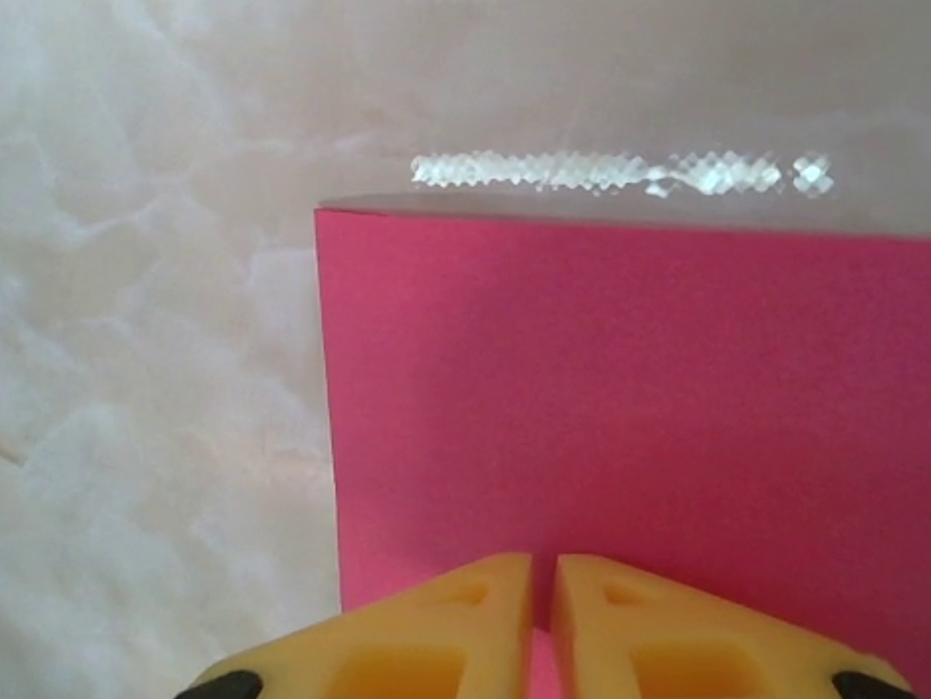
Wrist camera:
Getting the TCP in line with the shiny crinkled strip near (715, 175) takes 15 mm to the right and 50 mm up.
The shiny crinkled strip sits 74 mm from the camera.
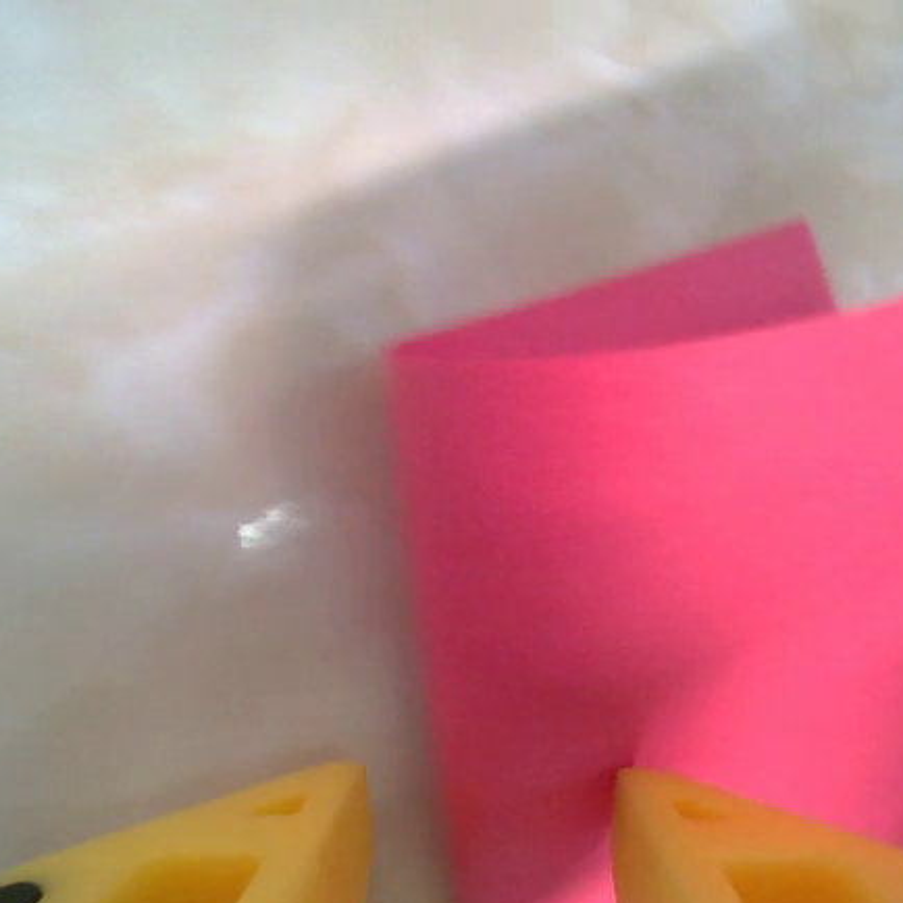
Getting the TCP in line with the pink sheet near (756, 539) takes 39 mm to the right and 14 mm up.
The pink sheet sits 123 mm from the camera.
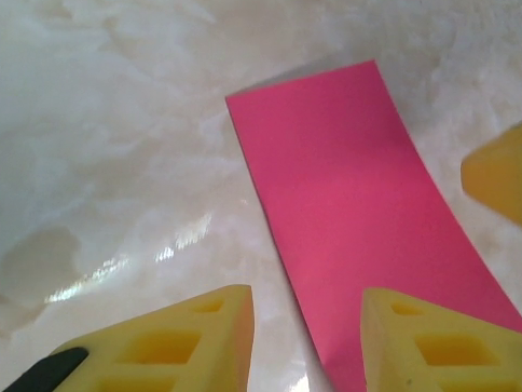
The pink paper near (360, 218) sits 245 mm from the camera.
